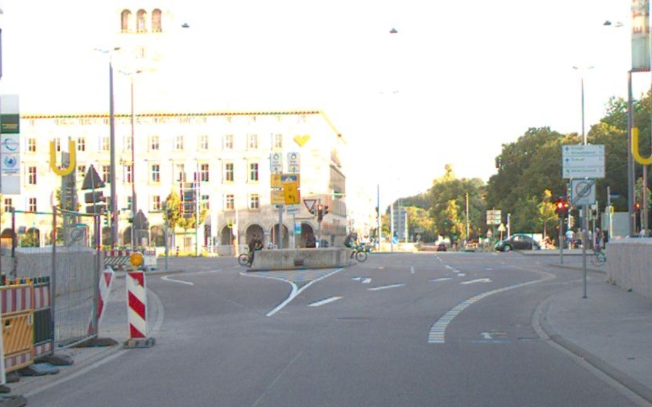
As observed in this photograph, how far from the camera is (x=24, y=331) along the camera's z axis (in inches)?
644

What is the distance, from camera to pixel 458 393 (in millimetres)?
13473

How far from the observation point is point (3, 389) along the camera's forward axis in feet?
48.1

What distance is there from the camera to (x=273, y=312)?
2874cm

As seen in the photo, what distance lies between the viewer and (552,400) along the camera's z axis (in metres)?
12.7

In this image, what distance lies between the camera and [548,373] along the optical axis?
1541 cm

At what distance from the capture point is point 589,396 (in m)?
13.2
